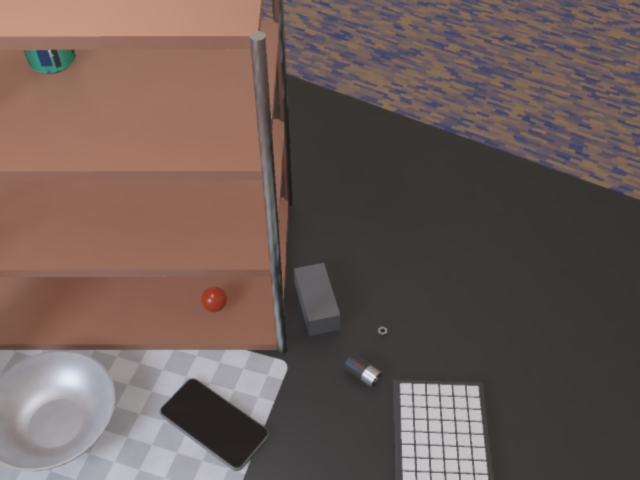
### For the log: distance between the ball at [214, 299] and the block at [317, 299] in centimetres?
15.6 centimeters

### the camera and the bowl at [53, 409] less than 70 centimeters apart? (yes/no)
no

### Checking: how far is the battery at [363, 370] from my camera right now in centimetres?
108.1 centimeters

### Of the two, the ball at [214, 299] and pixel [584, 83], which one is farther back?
pixel [584, 83]

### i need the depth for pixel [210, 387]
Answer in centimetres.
109.1 centimeters

